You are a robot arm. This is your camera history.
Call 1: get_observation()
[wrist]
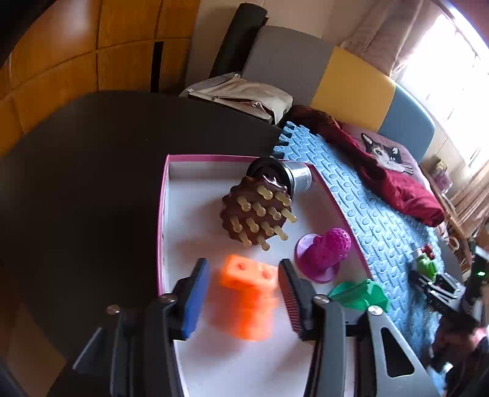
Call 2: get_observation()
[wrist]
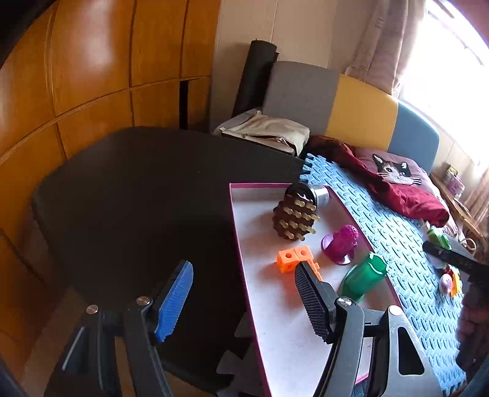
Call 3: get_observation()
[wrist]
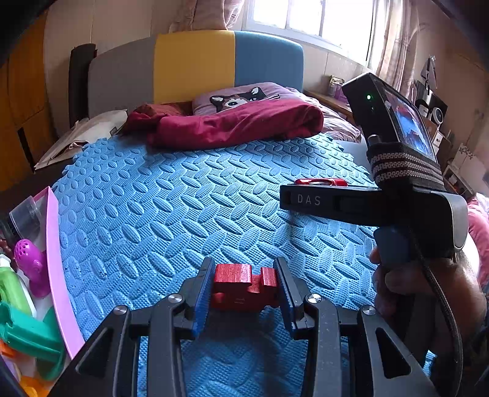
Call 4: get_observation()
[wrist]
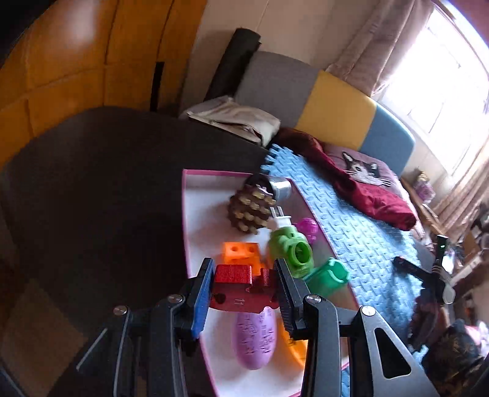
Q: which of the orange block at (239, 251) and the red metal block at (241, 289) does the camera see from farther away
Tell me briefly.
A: The orange block, I'd say.
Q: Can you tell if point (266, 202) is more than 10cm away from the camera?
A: yes
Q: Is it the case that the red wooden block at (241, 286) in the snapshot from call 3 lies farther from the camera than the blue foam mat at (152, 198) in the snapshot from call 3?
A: no
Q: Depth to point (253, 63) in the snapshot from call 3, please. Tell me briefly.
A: Estimated at 67.5cm.
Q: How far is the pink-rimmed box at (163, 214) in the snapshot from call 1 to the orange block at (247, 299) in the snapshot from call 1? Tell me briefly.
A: Around 9.8cm.
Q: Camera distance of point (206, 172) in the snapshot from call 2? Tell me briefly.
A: Approximately 38.2cm.
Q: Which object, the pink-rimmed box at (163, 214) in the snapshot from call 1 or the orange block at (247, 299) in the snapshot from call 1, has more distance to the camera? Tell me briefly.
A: I think the pink-rimmed box.
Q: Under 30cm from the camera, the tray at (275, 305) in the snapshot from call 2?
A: yes
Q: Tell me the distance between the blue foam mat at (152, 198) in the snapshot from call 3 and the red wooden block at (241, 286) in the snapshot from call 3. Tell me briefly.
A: It comes to 14.2cm.
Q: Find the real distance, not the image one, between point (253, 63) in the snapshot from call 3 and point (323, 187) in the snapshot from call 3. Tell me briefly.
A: 89.3cm
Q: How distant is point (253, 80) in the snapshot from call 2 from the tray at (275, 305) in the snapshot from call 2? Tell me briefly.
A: Straight line: 115.5cm.
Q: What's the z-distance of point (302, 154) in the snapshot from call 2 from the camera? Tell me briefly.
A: Estimated at 69.9cm.
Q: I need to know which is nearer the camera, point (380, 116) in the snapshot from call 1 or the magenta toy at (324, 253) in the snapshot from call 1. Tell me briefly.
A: The magenta toy at (324, 253) in the snapshot from call 1, by the look of it.
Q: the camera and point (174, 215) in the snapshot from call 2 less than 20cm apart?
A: no
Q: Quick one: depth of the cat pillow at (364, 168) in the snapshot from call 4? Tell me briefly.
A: Close to 73.3cm.
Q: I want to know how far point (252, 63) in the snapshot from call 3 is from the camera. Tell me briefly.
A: The camera is 67.6cm from point (252, 63) in the snapshot from call 3.
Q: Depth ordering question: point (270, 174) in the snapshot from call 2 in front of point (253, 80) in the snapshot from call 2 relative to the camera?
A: yes
